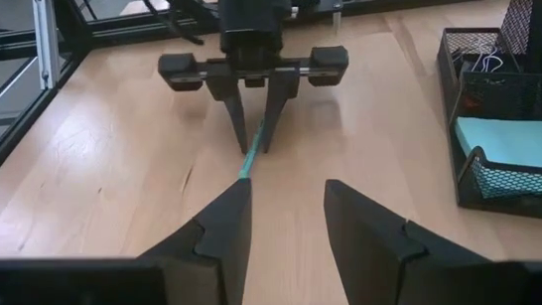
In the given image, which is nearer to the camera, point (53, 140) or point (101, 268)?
point (101, 268)

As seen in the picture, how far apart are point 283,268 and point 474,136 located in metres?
0.19

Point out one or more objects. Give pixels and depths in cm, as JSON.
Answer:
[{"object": "light-blue notepad", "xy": [514, 142], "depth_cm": 26.0}]

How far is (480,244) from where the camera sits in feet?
0.73

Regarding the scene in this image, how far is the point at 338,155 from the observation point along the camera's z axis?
29.1cm

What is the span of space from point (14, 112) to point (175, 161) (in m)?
0.27

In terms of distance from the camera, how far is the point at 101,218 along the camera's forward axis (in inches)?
10.86

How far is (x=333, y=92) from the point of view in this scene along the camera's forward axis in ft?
1.15

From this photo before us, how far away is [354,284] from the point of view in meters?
0.08

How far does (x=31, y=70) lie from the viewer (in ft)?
1.57

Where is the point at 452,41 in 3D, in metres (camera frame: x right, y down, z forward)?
(0.194, -0.119, 0.345)

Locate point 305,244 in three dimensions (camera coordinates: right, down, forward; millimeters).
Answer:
(25, 67, 237)

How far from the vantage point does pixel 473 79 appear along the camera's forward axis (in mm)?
274

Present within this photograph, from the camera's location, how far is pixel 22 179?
0.32m

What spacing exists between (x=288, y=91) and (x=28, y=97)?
37.5 cm

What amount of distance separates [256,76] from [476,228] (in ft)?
0.73

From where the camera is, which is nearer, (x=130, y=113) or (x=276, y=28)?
(x=276, y=28)
